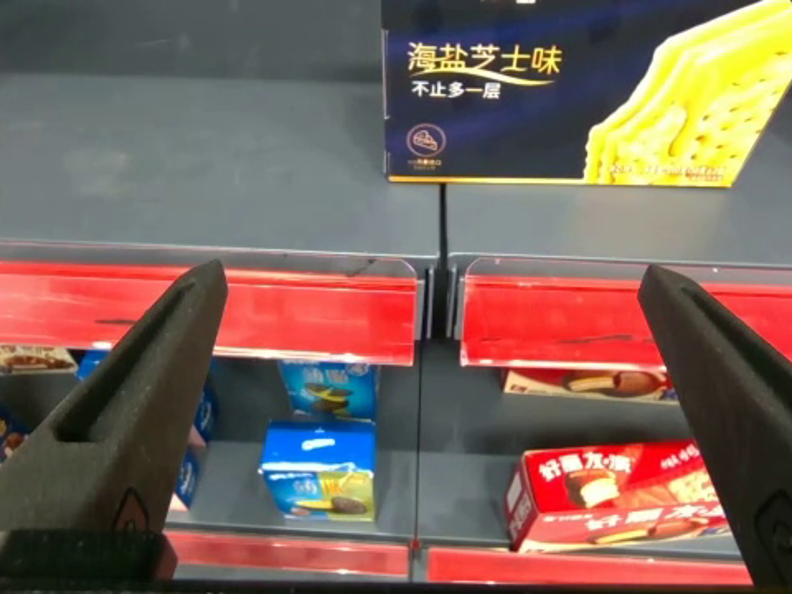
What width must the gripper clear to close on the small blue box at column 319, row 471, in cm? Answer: 9.7cm
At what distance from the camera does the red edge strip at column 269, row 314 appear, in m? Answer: 0.240m
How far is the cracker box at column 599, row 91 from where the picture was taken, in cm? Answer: 22.1cm
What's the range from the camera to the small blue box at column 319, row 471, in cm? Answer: 45.9cm
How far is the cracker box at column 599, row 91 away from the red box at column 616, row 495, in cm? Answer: 36.7cm
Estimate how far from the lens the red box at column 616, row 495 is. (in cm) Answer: 46.3cm
